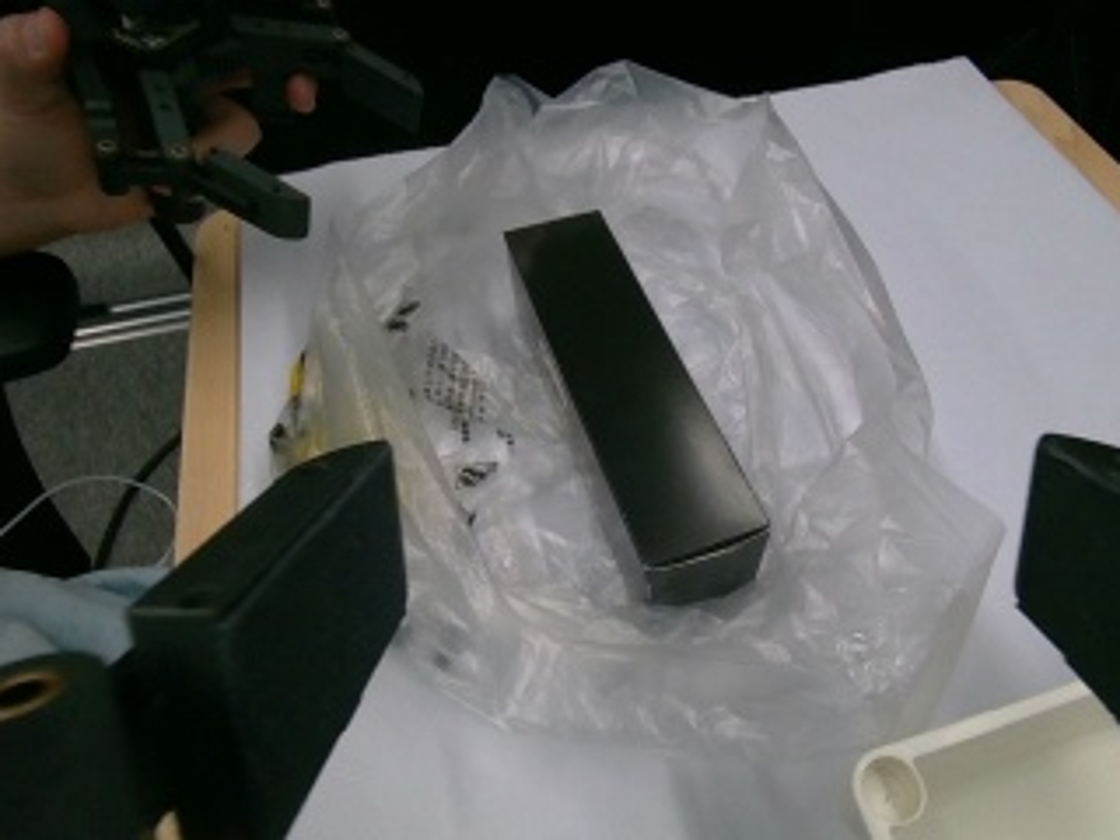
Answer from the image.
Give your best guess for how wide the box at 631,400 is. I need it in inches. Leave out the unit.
1.7

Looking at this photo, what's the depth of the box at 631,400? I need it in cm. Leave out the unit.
29.6

